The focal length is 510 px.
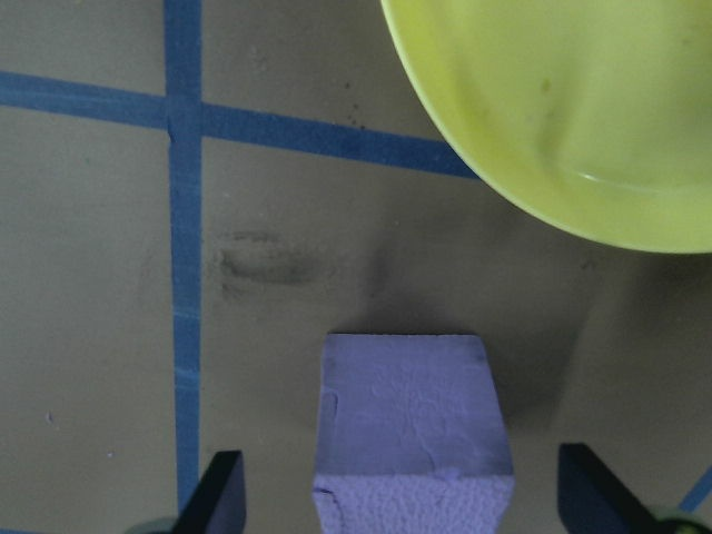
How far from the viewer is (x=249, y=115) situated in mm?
153

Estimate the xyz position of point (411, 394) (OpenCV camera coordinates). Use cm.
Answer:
(1.6, 4.1, 16.6)

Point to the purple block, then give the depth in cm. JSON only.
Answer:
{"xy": [412, 422], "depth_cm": 15.6}

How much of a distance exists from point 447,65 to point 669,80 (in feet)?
0.204

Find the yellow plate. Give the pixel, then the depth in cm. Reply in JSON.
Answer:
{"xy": [579, 100], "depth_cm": 14.4}

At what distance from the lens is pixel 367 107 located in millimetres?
151

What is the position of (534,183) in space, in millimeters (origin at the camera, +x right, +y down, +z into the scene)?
(50, -24, 148)

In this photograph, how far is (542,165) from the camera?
0.149 metres

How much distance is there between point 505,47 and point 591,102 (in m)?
0.030

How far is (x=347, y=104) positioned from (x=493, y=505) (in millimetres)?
123

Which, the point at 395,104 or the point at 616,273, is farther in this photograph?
the point at 616,273

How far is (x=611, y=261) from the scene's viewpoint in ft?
0.581

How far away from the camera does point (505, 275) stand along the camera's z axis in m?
0.181

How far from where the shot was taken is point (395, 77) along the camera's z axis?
14.7cm

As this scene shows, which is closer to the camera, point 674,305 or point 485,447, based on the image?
point 485,447

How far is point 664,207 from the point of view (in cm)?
15.2

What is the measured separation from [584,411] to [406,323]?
89mm

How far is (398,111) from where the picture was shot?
5.98 inches

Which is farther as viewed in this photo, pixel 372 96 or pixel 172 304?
pixel 172 304
